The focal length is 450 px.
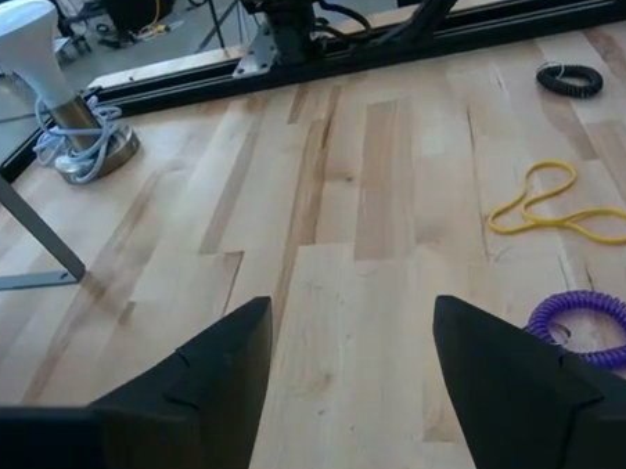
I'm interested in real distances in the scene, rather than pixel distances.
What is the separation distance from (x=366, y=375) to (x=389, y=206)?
0.14 meters

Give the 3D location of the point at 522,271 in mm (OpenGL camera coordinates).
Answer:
(128, -23, -272)

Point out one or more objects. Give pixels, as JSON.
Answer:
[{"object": "yellow rubber band", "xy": [551, 222]}]

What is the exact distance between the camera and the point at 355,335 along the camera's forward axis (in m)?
0.27

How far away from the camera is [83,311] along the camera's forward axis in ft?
1.16

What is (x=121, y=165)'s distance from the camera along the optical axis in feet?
1.72

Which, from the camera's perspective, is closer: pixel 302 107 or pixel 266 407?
pixel 266 407

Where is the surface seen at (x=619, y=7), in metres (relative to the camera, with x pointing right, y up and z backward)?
(0.314, 0.232, -0.452)

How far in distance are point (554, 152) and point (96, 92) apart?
0.63 m

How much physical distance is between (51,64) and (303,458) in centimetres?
46.1

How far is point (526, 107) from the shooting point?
15.50 inches

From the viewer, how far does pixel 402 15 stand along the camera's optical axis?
579mm

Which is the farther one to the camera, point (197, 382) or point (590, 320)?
point (590, 320)

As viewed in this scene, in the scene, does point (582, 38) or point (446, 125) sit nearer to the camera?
point (446, 125)

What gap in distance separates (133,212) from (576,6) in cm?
50.9

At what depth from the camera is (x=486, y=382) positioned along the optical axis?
0.08 m

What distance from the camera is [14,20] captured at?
42.2 centimetres

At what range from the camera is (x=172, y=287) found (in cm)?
34.8
